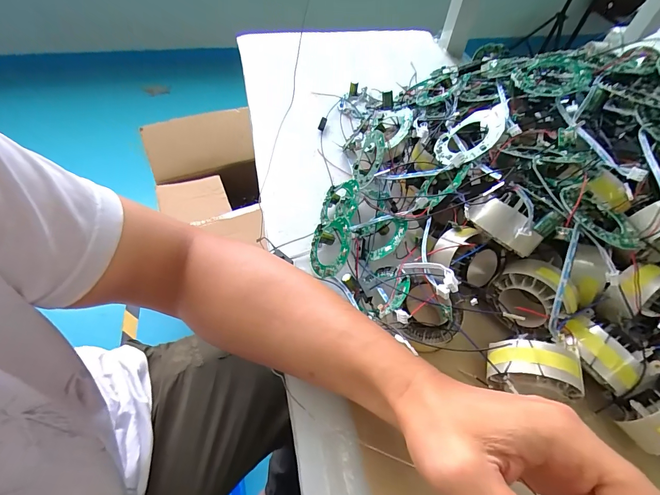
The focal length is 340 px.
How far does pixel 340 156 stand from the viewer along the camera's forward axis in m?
0.470

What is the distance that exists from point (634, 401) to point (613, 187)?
0.179 metres

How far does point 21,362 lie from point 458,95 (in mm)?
472

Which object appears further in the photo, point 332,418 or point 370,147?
point 370,147

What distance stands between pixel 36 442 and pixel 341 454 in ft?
0.725

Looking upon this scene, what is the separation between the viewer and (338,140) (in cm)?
48.9

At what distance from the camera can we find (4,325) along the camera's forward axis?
8.75 inches

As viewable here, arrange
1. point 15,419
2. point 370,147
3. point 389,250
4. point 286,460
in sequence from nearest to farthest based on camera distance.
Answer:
point 15,419 < point 389,250 < point 370,147 < point 286,460

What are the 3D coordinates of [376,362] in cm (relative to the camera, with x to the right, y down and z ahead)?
(3.1, 7.6, 22.6)

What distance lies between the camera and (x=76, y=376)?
11.80 inches

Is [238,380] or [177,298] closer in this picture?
[177,298]

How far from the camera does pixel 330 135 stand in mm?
498

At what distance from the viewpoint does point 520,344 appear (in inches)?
10.51

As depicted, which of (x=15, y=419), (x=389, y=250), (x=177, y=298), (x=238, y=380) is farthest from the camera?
(x=238, y=380)

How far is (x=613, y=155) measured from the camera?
29.1 centimetres

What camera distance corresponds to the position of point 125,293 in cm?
29.4

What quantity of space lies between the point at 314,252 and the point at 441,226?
136 mm

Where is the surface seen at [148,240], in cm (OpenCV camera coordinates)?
(-15.8, -0.7, 29.6)

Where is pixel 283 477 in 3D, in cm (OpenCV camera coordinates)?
(-9.0, 45.0, 66.5)

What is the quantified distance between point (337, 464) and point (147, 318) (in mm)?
1069

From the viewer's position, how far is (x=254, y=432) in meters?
0.446

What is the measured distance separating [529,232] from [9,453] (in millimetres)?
412

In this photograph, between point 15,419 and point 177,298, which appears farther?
point 177,298
